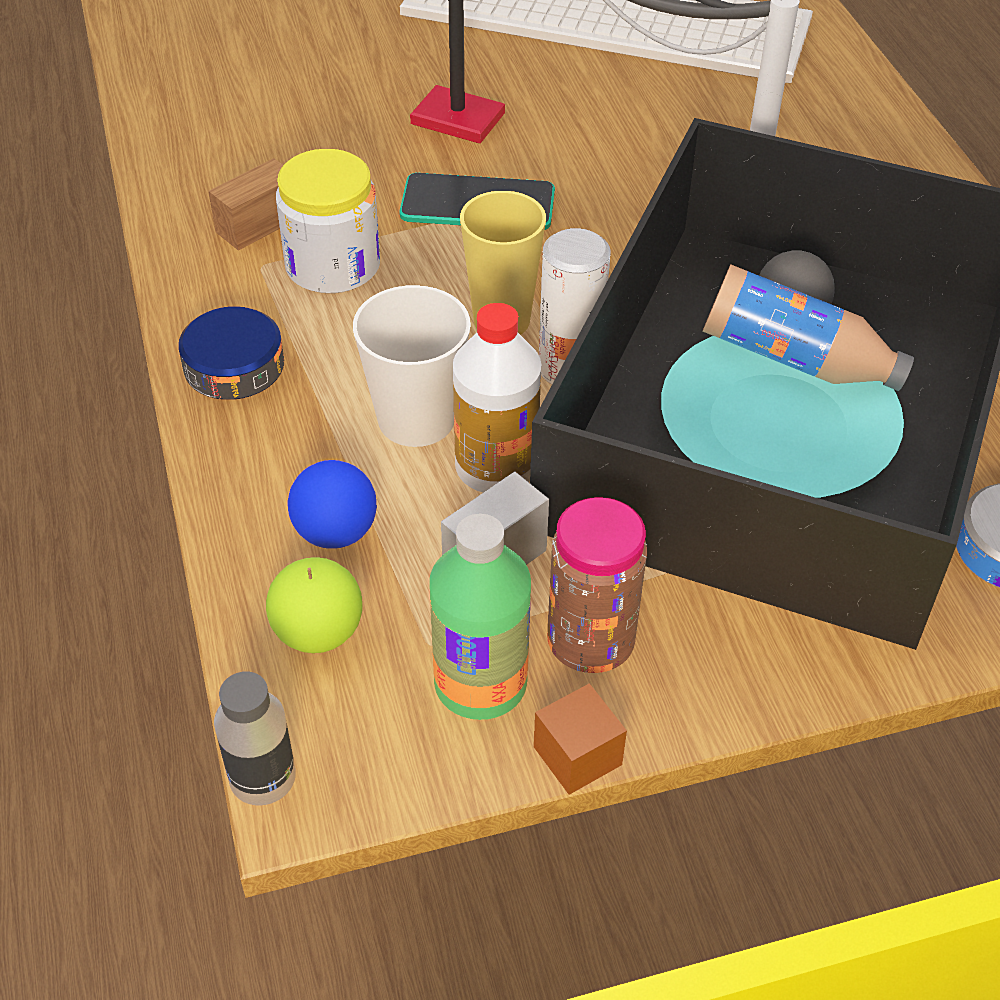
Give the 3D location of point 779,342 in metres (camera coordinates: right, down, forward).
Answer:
(0.225, -0.127, 1.173)

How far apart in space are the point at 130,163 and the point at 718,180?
22.53 inches

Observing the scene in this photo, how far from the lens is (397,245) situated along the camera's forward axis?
4.418 ft

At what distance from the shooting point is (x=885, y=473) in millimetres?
1161

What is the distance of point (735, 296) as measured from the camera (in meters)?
1.170

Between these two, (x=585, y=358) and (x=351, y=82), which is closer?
(x=585, y=358)

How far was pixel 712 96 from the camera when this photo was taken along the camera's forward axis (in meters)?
1.509

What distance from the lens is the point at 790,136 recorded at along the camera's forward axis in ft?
4.803

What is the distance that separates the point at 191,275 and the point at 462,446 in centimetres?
35.5

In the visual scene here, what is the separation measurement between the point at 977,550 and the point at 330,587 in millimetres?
477

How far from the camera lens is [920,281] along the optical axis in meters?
1.303

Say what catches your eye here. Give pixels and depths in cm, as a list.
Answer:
- can (568, 292): 114.0 cm
- cup (411, 336): 118.0 cm

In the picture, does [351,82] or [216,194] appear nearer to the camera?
[216,194]

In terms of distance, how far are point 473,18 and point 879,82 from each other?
43.8cm

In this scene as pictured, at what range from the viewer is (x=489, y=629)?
932 millimetres

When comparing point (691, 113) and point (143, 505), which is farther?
point (143, 505)

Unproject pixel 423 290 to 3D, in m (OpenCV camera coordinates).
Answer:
(-0.060, -0.165, 1.150)

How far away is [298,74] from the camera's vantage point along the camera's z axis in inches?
60.23
